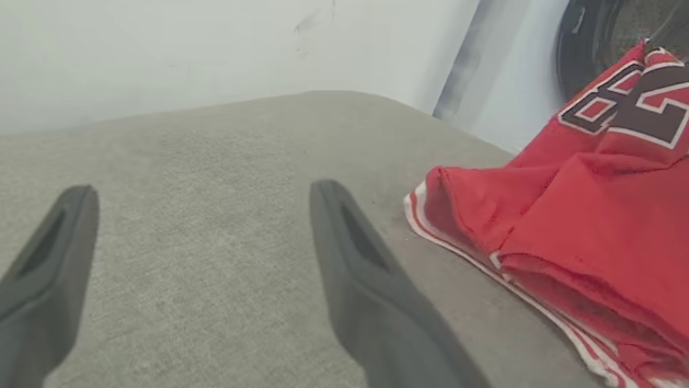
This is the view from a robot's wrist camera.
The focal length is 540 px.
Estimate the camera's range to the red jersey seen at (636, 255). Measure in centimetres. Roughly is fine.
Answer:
32 centimeters.
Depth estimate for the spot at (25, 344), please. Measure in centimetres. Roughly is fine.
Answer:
7 centimeters.
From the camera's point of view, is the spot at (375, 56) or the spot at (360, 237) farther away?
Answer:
The spot at (375, 56).
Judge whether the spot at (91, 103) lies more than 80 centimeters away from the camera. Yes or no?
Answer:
No.
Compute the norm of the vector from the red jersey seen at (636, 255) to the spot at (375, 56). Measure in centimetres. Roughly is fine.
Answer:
70 centimeters.
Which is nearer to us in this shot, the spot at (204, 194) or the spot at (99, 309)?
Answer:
The spot at (99, 309).
